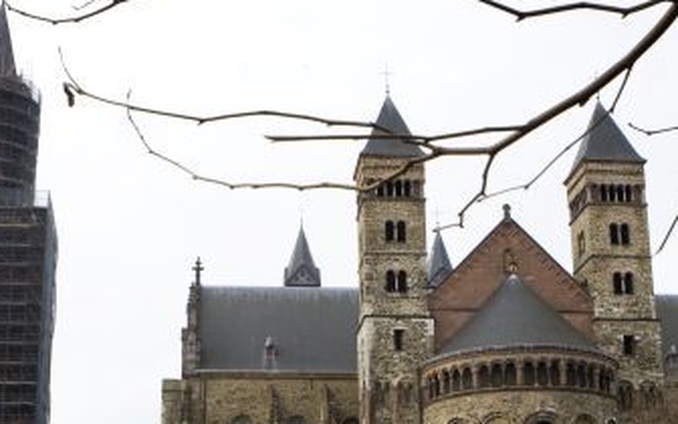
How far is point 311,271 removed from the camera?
229 feet

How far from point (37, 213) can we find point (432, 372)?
101 ft

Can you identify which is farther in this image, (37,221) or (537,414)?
(37,221)

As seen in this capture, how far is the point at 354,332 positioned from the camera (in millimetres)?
55139

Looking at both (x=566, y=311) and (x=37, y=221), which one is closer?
(x=566, y=311)

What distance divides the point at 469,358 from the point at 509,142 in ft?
132

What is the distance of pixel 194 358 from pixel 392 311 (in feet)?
36.9

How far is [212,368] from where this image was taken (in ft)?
173

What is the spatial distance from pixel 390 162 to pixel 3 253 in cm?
2952

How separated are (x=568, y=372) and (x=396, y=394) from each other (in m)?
6.40

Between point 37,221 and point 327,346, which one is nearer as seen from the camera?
point 327,346

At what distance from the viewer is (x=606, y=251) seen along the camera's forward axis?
47.1 meters

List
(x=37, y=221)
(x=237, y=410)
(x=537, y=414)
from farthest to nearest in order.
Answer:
(x=37, y=221) → (x=237, y=410) → (x=537, y=414)

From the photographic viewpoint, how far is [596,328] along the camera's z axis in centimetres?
4659

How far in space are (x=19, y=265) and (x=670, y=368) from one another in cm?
3330

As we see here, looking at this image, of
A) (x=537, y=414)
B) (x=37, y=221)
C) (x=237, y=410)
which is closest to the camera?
(x=537, y=414)

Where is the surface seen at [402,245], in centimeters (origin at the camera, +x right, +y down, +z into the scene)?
(237, 125, 4628)

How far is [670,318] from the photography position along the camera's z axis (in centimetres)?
5713

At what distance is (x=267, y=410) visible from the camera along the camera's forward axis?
170 feet

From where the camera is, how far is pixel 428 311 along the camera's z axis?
45.7 meters

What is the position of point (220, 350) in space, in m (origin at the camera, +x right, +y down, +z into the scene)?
(-5.18, 6.08, 53.69)

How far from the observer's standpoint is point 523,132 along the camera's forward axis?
256cm

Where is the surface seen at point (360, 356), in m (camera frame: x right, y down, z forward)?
(0.82, 5.60, 47.65)
